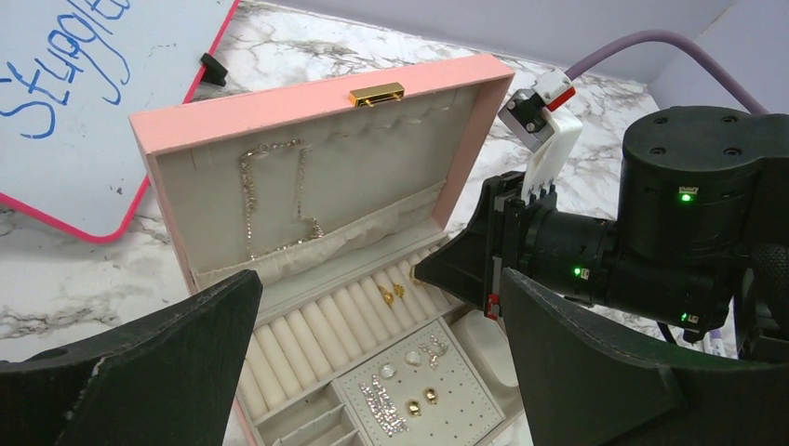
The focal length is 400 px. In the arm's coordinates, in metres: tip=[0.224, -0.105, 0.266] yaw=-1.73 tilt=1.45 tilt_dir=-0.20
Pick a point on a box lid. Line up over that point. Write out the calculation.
Box lid: pixel (272, 162)
Spot straight below the gripper: (308, 382)
Error right in the picture ≈ -0.049 m
Error up in the picture ≈ 0.089 m
Picture right, in the arm's axes = (cos(yaw), sin(yaw)) = (cos(-1.73), sin(-1.73)) = (-0.159, -0.987)
Picture up, in the arm's axes = (-sin(yaw), cos(yaw)) = (0.987, -0.159)
Move = error right * picture right + error up * picture up = -0.049 * (-0.159, -0.987) + 0.089 * (0.987, -0.159) = (0.096, 0.034) m
Goal = tip + move = (0.224, -0.105) + (0.096, 0.034) = (0.320, -0.071) m
Length of the move = sqrt(0.096^2 + 0.034^2) = 0.102 m
Lined up before the move (within 0.02 m)? 0.102 >= 0.02, so no
